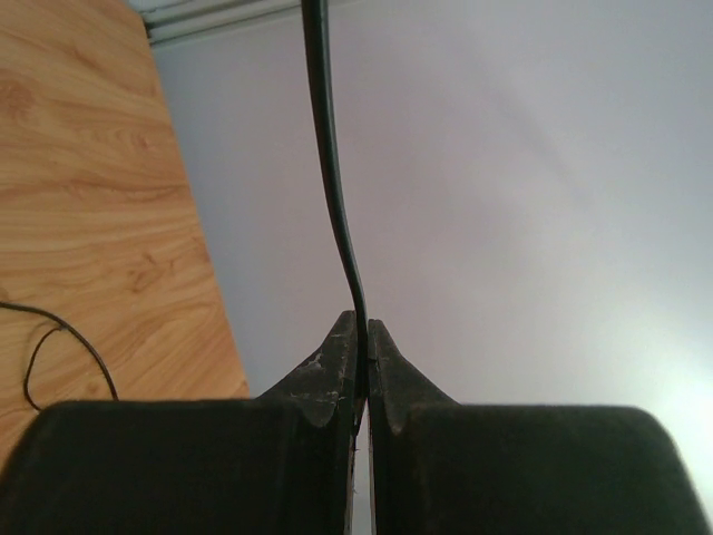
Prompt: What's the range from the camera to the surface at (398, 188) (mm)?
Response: Maybe 598 mm.

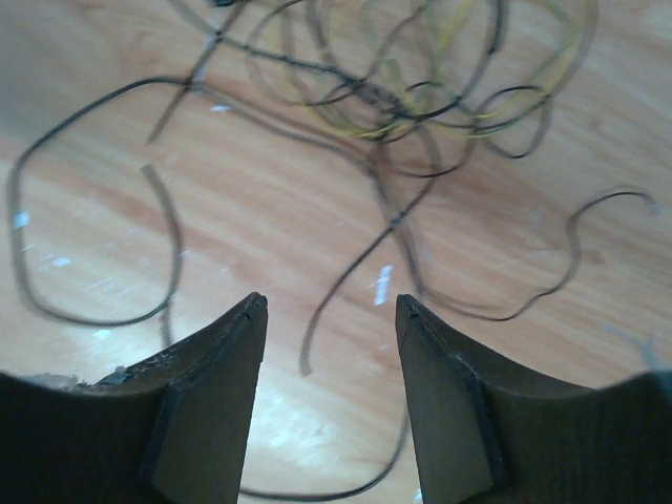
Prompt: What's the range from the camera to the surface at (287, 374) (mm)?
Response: Maybe 273 mm.

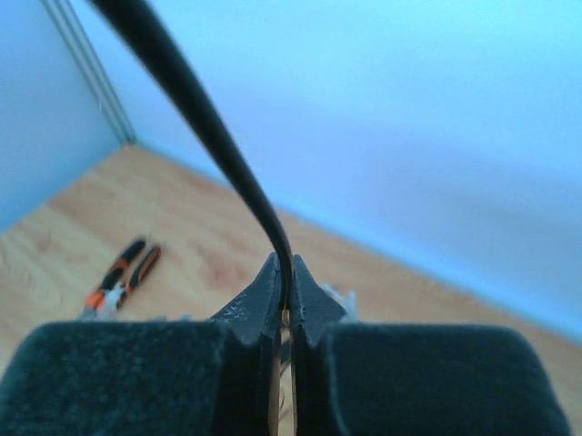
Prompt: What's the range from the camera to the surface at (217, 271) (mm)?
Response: Maybe 552 mm.

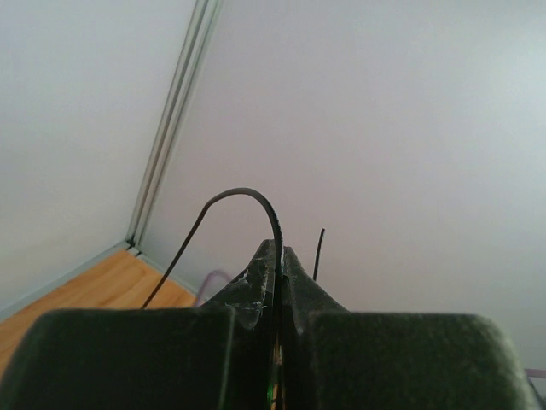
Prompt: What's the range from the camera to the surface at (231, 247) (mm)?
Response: Maybe 815 mm.

